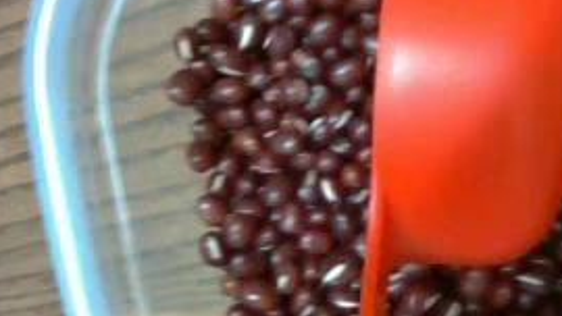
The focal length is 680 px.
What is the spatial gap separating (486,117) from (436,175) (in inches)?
0.40

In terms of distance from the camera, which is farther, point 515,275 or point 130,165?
point 130,165

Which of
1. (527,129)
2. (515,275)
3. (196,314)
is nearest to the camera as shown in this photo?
(527,129)

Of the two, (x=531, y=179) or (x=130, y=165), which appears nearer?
(x=531, y=179)

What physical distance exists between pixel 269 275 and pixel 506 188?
2.53 inches

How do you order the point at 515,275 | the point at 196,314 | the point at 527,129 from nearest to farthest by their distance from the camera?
the point at 527,129, the point at 515,275, the point at 196,314

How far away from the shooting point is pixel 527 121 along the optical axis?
0.287 feet

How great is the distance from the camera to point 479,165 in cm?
8.8

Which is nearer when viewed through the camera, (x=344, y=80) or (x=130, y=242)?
(x=344, y=80)

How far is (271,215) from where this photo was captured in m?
0.140

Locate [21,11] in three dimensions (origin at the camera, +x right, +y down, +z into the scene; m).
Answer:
(-0.074, -0.042, 0.212)

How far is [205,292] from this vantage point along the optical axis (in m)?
0.193

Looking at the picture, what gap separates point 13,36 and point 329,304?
0.134 m

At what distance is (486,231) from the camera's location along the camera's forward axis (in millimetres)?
93

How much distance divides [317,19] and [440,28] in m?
0.050

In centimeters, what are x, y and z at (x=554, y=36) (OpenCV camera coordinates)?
(3.7, -1.7, 8.8)

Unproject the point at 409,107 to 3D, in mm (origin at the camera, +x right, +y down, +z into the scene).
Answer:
(17, -7, 87)

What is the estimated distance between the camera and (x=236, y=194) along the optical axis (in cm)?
14.3

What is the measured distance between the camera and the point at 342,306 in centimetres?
13.4

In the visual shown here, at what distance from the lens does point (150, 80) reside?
0.647 ft

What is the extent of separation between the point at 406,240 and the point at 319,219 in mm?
43

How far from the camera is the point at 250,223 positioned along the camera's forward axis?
0.458 feet

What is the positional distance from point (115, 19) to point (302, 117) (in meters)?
0.086
